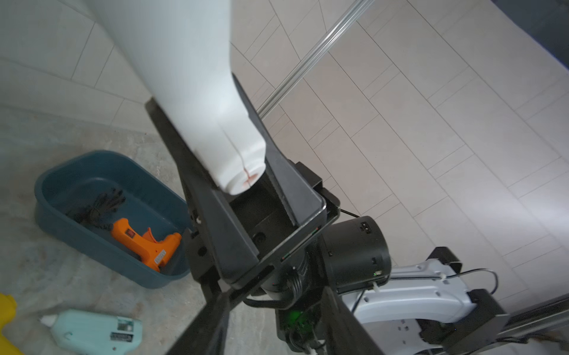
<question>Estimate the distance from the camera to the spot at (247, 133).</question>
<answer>6.8 centimetres</answer>
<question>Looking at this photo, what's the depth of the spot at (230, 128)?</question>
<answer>6.5 centimetres</answer>
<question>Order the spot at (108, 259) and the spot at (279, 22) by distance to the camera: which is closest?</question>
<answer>the spot at (108, 259)</answer>
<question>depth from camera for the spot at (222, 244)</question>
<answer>9.6 centimetres</answer>
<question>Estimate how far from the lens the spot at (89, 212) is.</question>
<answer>32.6 centimetres</answer>
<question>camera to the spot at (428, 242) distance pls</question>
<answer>64.9 centimetres</answer>
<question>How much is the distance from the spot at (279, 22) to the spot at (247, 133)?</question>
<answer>63.0 centimetres</answer>
